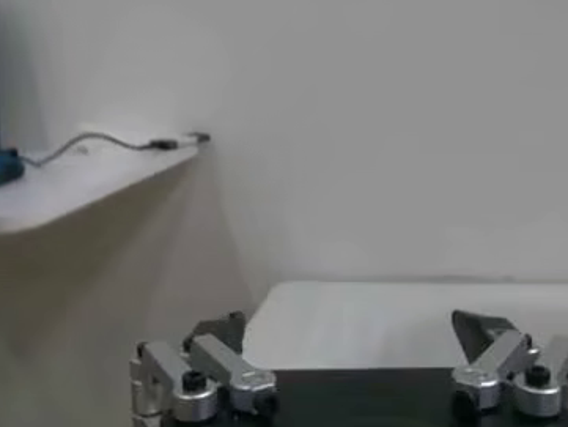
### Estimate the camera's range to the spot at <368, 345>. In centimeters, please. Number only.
57.6

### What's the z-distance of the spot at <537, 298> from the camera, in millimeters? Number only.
625

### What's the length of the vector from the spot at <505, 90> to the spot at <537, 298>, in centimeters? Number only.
26.1

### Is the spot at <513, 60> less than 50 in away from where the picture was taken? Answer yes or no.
yes

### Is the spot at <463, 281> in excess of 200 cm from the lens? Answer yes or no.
no

